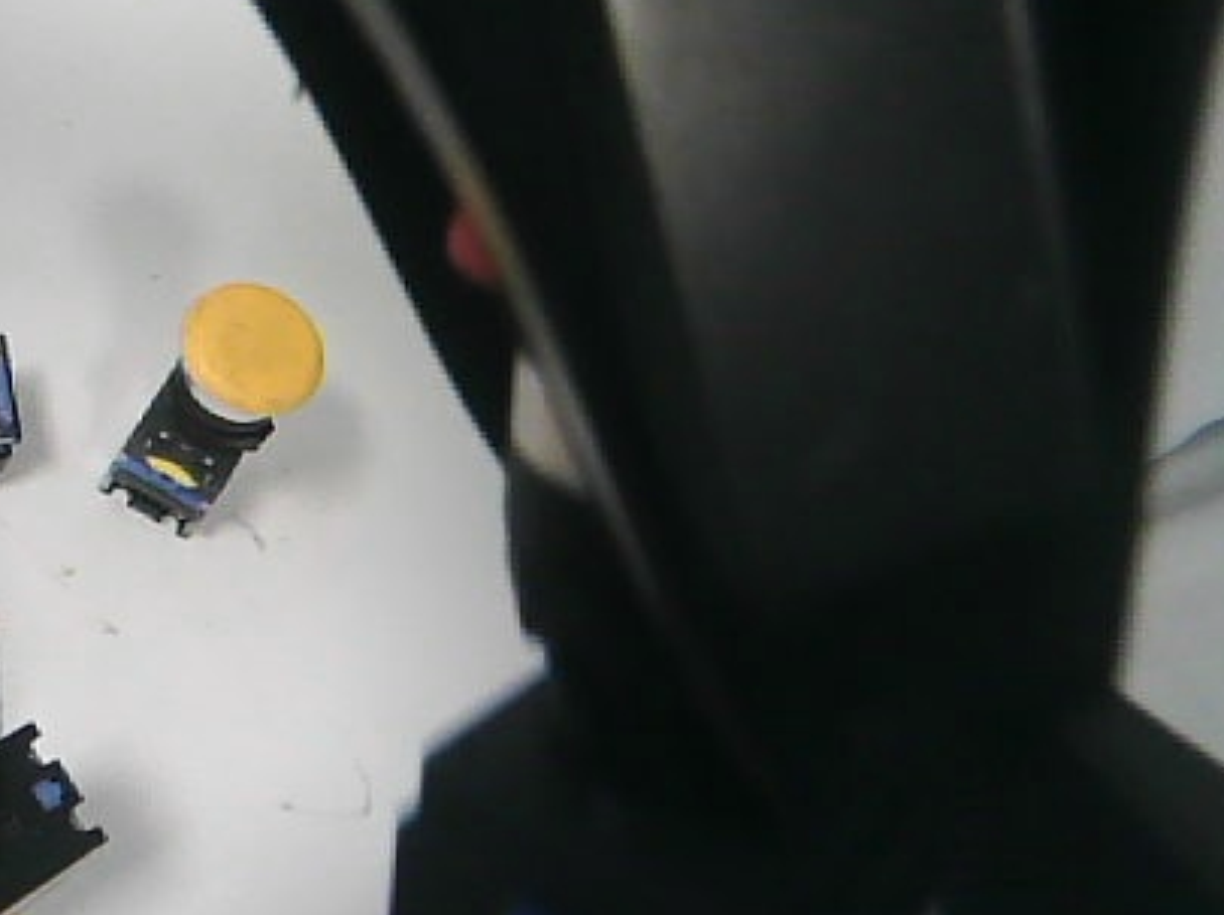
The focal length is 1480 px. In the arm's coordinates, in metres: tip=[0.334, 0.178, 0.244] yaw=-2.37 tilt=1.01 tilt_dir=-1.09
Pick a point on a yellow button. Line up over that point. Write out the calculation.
Yellow button: pixel (252, 342)
Where the gripper would land: (491, 765)
Gap right in the image ≈ 0.029 m, after correcting for the viewing angle (in raw pixels, the point is left of the landing spot)
Gap up in the image ≈ 0.173 m
Image right, in the arm's axes = (cos(yaw), sin(yaw)) = (cos(-2.37), sin(-2.37)) = (-0.717, -0.697)
Image up, in the arm's axes = (-sin(yaw), cos(yaw)) = (0.697, -0.717)
Move = gap right · image right + gap up · image up = 0.029 · (-0.717, -0.697) + 0.173 · (0.697, -0.717) = (0.100, -0.144) m
Target = tip + move = (0.334, 0.178) + (0.100, -0.144) = (0.434, 0.034) m
Distance to move = √(0.100² + (-0.144)²) = 0.175 m
Lined up before the move (within 0.02 m)? 0.175 ≥ 0.02, so no
